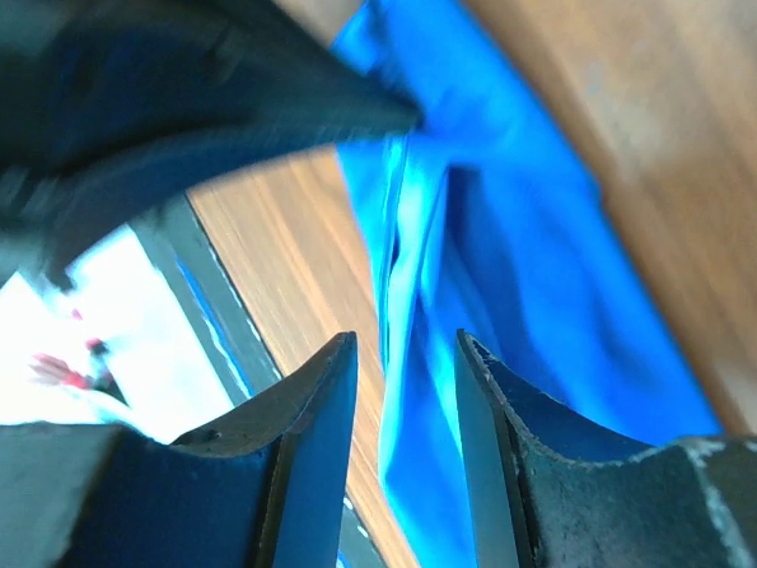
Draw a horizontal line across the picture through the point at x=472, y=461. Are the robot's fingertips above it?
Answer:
yes
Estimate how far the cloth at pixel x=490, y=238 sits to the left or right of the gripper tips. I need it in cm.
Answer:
right: 2.9 cm
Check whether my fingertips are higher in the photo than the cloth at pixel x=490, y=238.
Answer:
no
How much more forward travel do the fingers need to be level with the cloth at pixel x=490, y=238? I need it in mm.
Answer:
38 mm
